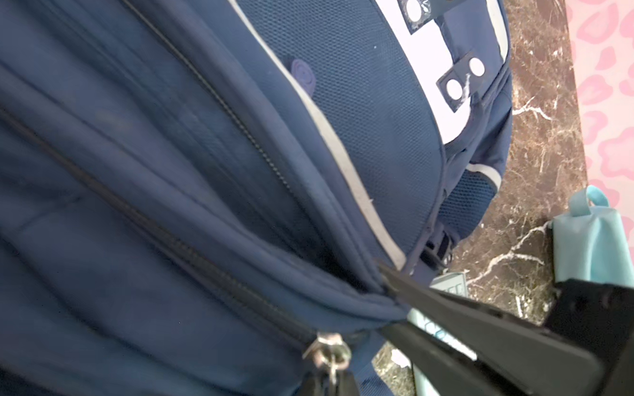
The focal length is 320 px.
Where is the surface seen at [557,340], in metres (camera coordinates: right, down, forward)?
(0.077, 0.042, 0.098)

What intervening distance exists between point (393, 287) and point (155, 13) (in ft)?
0.346

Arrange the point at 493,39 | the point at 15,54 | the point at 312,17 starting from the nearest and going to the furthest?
the point at 15,54 < the point at 312,17 < the point at 493,39

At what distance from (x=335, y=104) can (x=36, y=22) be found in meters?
0.114

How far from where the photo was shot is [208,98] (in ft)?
0.305

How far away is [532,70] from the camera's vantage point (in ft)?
1.623

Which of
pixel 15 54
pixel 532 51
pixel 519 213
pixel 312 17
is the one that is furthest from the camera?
pixel 532 51

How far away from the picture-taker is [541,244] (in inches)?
17.80

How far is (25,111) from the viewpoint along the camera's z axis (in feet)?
0.262

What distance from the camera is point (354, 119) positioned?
17.2cm

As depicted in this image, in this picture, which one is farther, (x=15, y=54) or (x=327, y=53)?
(x=327, y=53)

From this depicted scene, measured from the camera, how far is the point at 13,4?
0.082 meters

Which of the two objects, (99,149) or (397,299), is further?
(397,299)

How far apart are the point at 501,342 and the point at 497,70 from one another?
248mm

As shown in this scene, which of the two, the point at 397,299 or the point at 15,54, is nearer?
the point at 15,54

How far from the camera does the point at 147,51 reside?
0.088 m

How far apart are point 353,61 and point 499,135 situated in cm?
19.4

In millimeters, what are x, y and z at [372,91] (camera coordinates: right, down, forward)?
(32, -57, 183)

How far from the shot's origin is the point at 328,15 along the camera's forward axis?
169 mm

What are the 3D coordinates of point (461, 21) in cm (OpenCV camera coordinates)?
(11.6, -13.1, 25.5)

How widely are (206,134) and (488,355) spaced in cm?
11.1

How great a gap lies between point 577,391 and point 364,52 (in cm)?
16.8

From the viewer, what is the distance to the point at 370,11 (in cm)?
19.1
